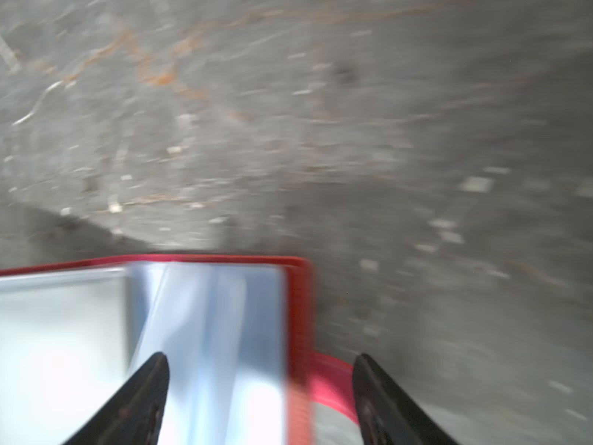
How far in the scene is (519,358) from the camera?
11.3 centimetres

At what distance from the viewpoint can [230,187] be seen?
4.27 inches

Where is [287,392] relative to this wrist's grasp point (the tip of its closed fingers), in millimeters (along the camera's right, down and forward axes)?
(9, 23, 23)

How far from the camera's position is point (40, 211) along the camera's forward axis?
4.43 inches

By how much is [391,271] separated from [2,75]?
205 mm

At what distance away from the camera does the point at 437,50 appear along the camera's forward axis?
0.101 meters

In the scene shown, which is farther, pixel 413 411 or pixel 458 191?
pixel 458 191

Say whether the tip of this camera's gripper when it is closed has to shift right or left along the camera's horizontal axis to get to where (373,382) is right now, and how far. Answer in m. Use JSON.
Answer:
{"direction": "right", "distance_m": 0.037}

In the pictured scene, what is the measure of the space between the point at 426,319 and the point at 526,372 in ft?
0.137

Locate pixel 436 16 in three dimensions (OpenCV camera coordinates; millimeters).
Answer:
(50, -71, 100)

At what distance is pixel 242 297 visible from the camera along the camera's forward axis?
11.2 centimetres

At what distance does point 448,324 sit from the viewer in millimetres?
112

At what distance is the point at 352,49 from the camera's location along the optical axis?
0.102 m

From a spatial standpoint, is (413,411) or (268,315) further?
(268,315)

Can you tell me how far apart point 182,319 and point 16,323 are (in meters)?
0.064

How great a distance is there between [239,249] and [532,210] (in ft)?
0.376

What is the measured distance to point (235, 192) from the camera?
0.109m

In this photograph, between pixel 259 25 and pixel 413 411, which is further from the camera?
pixel 259 25

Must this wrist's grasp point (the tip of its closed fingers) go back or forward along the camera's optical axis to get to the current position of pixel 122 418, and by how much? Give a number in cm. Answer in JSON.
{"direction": "back", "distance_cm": 4.1}

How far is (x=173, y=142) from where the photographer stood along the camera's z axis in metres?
0.107

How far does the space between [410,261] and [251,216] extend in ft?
0.224

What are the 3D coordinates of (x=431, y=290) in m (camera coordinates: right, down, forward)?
(0.054, 0.026, 0.111)

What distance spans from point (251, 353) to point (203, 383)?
0.086 feet

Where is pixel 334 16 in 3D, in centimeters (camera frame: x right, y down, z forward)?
(1.4, -7.5, 10.0)

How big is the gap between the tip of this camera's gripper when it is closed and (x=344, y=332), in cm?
4.0
